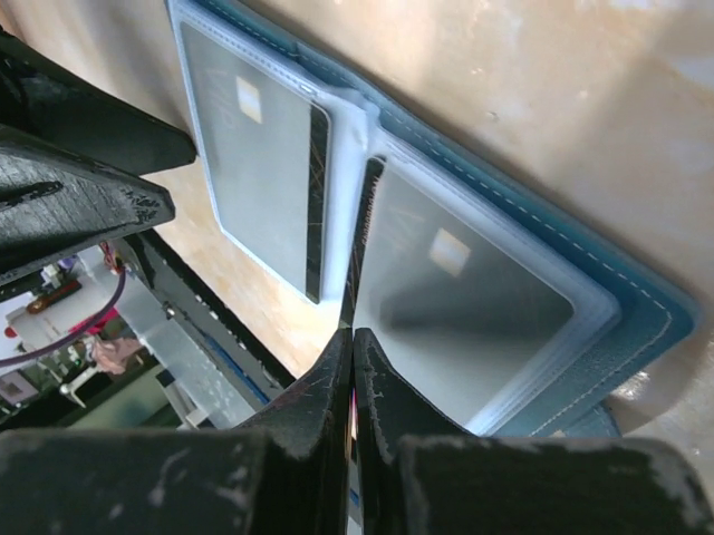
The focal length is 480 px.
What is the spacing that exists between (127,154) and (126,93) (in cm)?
5.1

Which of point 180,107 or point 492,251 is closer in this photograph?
point 492,251

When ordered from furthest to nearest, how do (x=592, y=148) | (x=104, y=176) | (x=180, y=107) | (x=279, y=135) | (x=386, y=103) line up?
(x=180, y=107), (x=104, y=176), (x=279, y=135), (x=386, y=103), (x=592, y=148)

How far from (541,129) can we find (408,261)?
4.5 cm

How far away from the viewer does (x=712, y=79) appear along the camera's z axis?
62 mm

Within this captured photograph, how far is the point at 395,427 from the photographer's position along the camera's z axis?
76 millimetres

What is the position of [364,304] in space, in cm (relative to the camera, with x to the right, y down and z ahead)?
(0.2, 1.1, 14.6)

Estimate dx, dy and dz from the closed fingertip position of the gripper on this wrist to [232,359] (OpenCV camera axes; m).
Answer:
(-0.103, 0.056, 0.257)

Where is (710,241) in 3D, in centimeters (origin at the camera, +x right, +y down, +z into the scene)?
(5.6, -0.4, 7.4)

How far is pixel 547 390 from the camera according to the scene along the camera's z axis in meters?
0.111

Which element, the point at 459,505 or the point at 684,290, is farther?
the point at 684,290

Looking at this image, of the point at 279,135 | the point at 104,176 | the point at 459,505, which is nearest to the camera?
the point at 459,505

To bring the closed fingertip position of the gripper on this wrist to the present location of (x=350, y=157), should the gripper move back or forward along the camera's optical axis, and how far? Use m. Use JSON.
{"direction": "back", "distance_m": 0.035}

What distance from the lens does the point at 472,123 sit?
0.311 feet

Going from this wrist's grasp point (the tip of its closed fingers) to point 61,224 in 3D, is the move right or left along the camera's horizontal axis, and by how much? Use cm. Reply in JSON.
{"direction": "left", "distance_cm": 10.3}

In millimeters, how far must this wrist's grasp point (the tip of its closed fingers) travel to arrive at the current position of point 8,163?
124

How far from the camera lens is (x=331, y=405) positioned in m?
0.088

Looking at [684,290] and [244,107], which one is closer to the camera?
[684,290]

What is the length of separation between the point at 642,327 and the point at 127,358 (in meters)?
3.588

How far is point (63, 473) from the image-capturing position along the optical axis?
3.2 cm

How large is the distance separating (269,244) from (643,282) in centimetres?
12.3

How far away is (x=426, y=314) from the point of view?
125mm

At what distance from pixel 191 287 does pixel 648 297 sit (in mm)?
343

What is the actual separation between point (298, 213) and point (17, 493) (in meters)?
0.119

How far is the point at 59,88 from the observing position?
0.602 ft

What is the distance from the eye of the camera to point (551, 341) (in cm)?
9.8

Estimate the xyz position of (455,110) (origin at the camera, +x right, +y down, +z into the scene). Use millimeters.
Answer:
(20, -31, 96)
